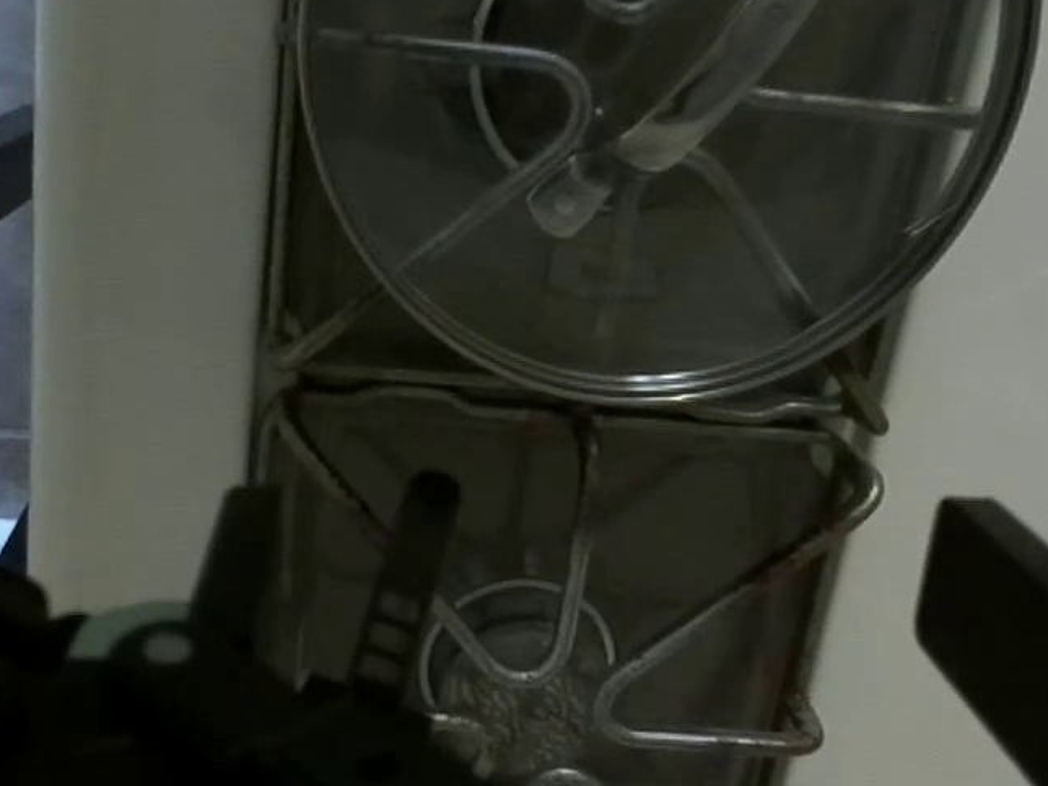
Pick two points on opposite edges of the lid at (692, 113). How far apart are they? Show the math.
Actual span ≈ 20.6 cm
Endpoints: (305, 113), (1016, 113)
Span in pixels = 1016 - 305 = 711 px
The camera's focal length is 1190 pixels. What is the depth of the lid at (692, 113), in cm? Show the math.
Distance from the camera = focal length × actual span / span in pixels = 1190 × 20.6 / 711 = 34.5 cm
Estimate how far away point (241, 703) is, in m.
0.104
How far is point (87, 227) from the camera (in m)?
0.377
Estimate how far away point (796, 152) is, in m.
0.370
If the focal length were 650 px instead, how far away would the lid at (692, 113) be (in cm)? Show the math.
Distance from the camera = focal length × actual span / span in pixels = 650 × 20.6 / 711 = 18.8 cm
